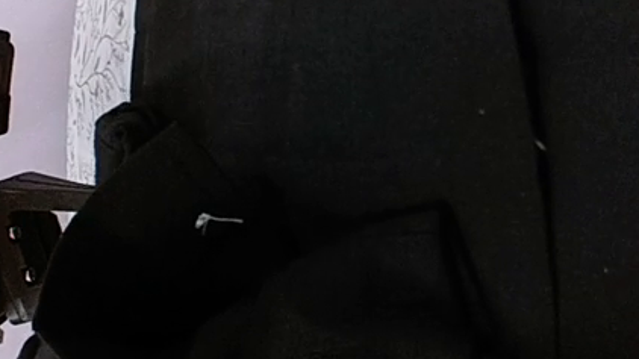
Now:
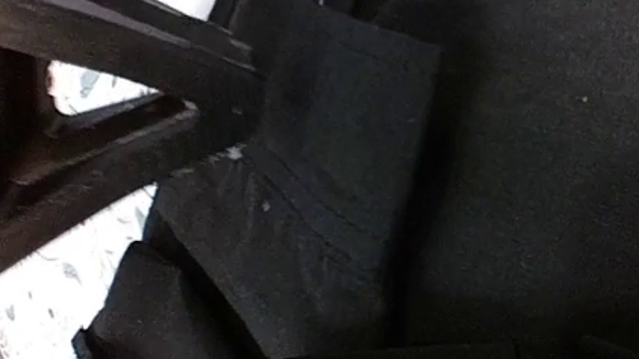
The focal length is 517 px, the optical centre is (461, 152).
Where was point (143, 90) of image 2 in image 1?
hidden
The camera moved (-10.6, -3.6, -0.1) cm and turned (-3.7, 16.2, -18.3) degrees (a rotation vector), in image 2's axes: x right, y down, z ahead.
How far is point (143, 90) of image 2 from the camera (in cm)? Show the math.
Same point in image 1: hidden, so can't triangulate
Estimated depth ≈ 19.4 cm
